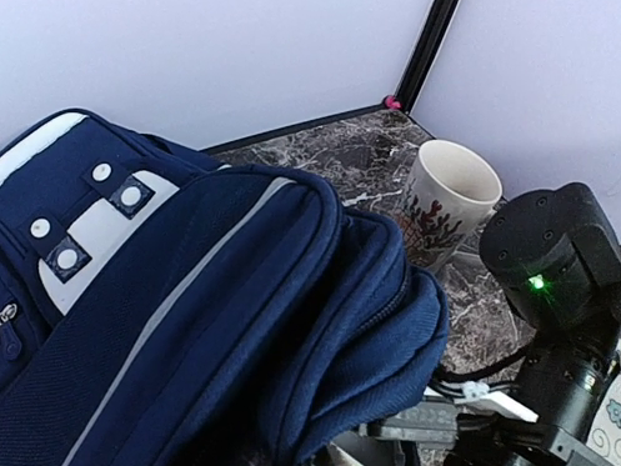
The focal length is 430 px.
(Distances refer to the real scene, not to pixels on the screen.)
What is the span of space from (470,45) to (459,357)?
53.5cm

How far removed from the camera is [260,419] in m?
0.09

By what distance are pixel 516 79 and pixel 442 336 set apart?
2.166ft

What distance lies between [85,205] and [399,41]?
0.60 metres

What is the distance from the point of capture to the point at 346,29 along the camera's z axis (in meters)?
0.57

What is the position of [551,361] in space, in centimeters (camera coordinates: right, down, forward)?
(14.2, 7.4, 21.6)

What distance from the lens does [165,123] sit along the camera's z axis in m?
0.48

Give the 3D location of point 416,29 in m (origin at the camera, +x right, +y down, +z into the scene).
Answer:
(0.191, -0.356, 0.683)

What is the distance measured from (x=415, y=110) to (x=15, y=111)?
70.0cm

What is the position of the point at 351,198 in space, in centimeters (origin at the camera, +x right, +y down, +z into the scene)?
(5.3, -4.4, 54.4)

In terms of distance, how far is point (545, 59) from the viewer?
0.57 metres

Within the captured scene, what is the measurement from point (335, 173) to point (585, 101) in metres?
0.41

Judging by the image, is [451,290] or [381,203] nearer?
[451,290]

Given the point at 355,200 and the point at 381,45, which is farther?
the point at 381,45

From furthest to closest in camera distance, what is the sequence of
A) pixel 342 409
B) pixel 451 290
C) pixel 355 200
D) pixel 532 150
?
pixel 532 150 > pixel 355 200 > pixel 451 290 > pixel 342 409

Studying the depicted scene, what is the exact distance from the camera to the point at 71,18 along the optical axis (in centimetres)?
31.2

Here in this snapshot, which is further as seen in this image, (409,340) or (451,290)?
(451,290)

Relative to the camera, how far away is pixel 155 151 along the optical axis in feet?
1.02

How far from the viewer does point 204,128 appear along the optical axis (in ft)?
1.73

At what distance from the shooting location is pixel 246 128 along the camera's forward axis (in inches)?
22.88

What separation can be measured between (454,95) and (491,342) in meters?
0.48

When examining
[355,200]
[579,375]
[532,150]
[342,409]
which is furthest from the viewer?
[532,150]

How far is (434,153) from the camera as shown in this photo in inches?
16.71
